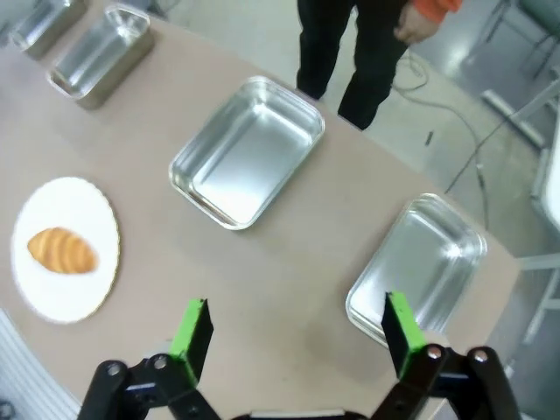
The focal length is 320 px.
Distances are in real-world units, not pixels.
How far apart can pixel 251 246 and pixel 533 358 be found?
167.0 centimetres

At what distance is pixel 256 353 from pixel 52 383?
41.4 cm

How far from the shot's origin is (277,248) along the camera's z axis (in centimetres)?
40.3

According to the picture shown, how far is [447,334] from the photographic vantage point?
378 mm

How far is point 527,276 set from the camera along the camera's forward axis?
1.214 metres

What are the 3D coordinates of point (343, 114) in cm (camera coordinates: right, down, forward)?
(25.4, -41.2, 120.6)

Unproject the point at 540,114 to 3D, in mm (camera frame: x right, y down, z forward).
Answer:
(1575, -622, 1370)

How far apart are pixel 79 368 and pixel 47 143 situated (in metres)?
0.380

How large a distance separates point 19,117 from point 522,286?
6.396ft

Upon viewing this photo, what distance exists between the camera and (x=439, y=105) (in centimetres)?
136.8

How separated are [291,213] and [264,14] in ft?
5.203

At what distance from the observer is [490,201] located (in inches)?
50.57

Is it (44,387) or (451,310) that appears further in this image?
(44,387)

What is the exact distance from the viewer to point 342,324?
0.385m

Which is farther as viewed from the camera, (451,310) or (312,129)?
(312,129)

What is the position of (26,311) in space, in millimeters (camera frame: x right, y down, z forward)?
(-422, 157, 387)

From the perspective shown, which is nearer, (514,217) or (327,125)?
(327,125)

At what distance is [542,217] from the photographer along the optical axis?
1.274 m

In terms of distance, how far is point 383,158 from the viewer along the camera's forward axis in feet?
1.383

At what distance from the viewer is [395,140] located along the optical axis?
1.335 meters

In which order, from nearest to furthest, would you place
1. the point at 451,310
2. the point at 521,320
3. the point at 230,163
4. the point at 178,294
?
the point at 451,310 → the point at 178,294 → the point at 230,163 → the point at 521,320

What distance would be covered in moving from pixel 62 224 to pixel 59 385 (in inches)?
11.89

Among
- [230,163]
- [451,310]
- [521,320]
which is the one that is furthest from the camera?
[521,320]
